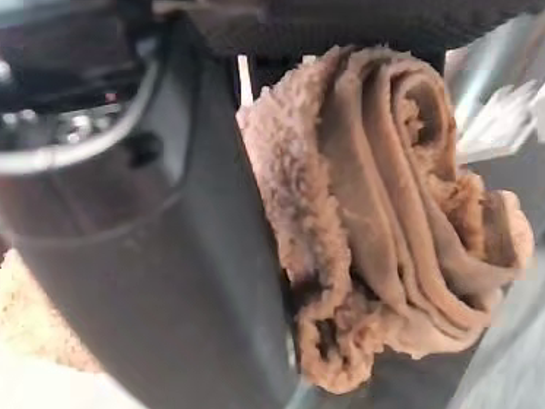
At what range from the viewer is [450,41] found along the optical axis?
7.1 cm

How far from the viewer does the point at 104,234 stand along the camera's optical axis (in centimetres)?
5.8

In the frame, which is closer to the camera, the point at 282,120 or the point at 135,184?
the point at 135,184

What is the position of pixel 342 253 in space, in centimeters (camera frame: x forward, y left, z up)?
(8.2, -1.3, -0.9)

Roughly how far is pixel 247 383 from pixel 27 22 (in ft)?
0.214

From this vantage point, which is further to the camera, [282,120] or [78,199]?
[282,120]

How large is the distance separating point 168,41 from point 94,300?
1.49 inches

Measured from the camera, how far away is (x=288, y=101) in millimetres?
79

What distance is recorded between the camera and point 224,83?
0.067 meters

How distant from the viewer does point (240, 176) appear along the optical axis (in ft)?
0.226

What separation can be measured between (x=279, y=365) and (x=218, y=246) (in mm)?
32

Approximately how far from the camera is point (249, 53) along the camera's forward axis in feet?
0.273

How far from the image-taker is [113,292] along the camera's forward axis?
0.213ft

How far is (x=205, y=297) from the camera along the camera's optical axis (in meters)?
0.068

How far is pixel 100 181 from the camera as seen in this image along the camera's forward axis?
5.4 centimetres

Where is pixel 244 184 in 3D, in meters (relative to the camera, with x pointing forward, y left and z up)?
(0.070, 0.004, 0.003)

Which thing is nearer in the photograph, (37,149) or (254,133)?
(37,149)

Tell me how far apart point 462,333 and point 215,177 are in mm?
58

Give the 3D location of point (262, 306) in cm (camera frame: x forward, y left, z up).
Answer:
(7.7, 0.2, -1.7)

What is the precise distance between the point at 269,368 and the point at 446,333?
0.114 feet

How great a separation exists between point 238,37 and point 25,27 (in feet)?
0.109
